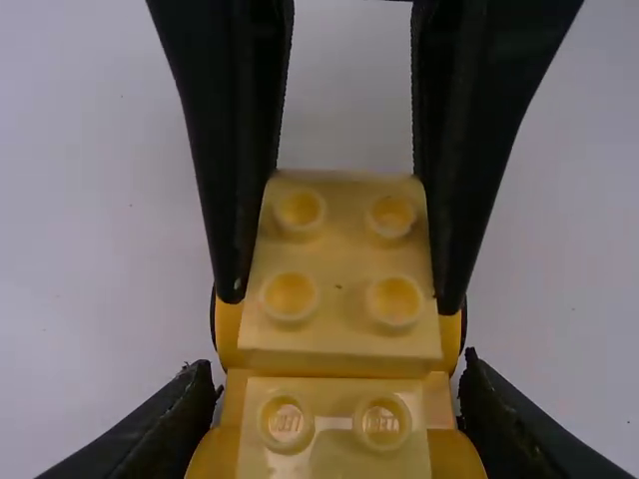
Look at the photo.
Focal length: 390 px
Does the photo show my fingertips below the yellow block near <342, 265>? Yes.
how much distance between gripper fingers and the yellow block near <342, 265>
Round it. Approximately 4 centimeters.
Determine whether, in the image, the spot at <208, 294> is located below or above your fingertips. Above.
